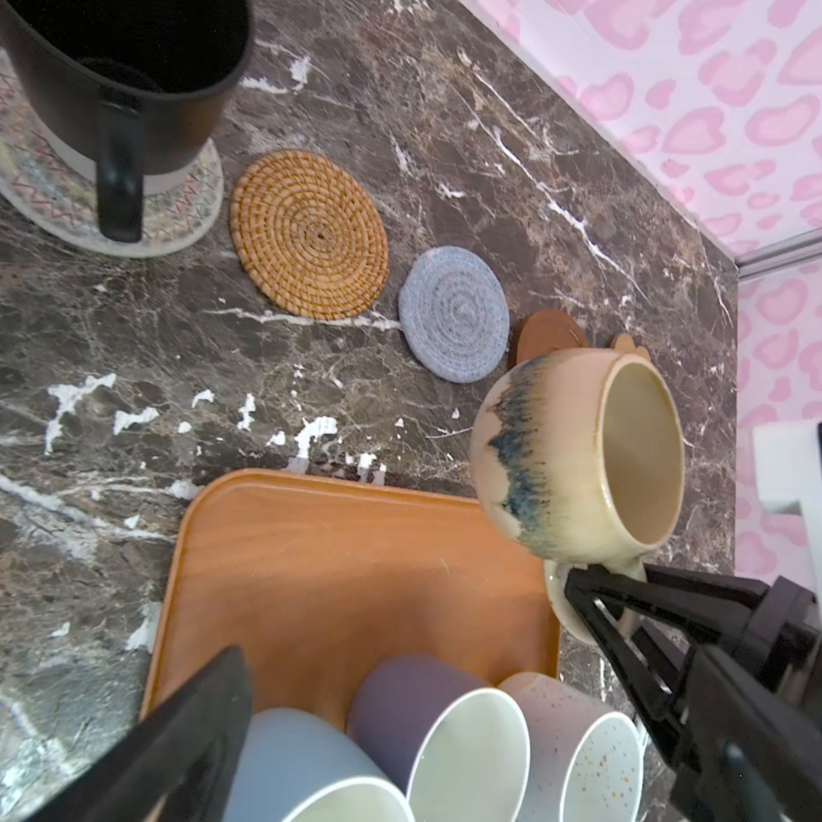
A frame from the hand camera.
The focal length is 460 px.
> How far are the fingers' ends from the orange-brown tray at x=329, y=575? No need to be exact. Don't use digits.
twenty-three centimetres
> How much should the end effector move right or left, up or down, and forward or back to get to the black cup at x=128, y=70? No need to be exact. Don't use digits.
left eighteen centimetres, then up thirteen centimetres, then forward twenty-four centimetres
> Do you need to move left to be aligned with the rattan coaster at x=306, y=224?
yes
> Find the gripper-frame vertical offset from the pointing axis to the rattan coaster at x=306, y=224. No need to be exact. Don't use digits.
up five centimetres
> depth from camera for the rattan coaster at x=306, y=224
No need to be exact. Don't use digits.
thirty-one centimetres
